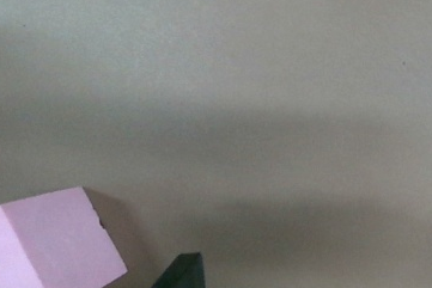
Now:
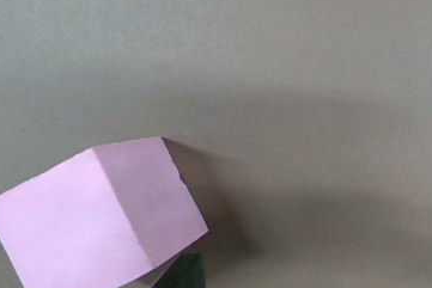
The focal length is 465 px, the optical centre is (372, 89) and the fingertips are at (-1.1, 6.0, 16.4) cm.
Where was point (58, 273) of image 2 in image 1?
out of view
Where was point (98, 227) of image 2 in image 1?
[4, 277]
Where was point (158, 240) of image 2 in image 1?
[67, 286]
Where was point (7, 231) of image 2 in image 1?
out of view
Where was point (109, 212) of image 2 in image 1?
[15, 263]
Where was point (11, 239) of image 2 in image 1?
out of view
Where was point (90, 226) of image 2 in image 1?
out of view
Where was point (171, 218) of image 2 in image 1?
[85, 263]
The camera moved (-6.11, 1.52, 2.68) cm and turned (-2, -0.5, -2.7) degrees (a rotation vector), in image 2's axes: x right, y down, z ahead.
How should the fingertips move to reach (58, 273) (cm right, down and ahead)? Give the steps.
Same point in image 1: out of view, so can't triangulate
Depth by eye ~ 20.6 cm
Right of the camera ~ -14.1 cm
Down from the camera ~ 8.3 cm
Offset = (right, down, depth) - fingertips = (-14.1, 8.3, 20.6) - (-1.1, 6.0, 16.4) = (-13.0, 2.3, 4.2) cm
If I closed now, would that point be between the fingertips? no
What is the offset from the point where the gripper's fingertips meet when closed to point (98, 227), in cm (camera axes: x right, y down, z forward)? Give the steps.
Same point in image 1: (4, 277)
Lens distortion: small
With the camera's turn undone = (4, 277) rotated by (2, 0.5, 2.7) degrees = (7, 240)
Disparity in x = 7 - 98 = -91 px
Pixels from centre = 7 - 372 = -365 px
Depth = (focal length * move right - pixels from centre * move ahead) / disparity = (465 * (-6.11) - (-365) * 2.68) / (-91) = (-2841.15 - (-978.2)) / (-91) = -1862.95 / (-91) = 20.5 cm
Right of the camera ~ -12.3 cm
Down from the camera ~ 6.2 cm
Offset = (right, down, depth) - fingertips = (-12.3, 6.2, 20.5) - (-1.1, 6.0, 16.4) = (-11.2, 0.2, 4.1) cm
If I closed now, would that point be between the fingertips? no
